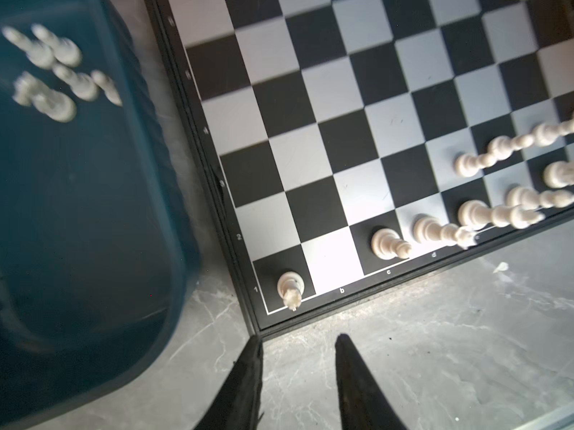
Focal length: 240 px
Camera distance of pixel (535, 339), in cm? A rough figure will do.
~19 cm
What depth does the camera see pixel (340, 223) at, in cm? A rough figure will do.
~17 cm
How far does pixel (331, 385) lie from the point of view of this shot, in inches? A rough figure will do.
~7 in
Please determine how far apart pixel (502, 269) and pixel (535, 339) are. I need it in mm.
~61 mm
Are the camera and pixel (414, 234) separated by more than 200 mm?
no
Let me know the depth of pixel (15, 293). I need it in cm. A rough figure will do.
~18 cm
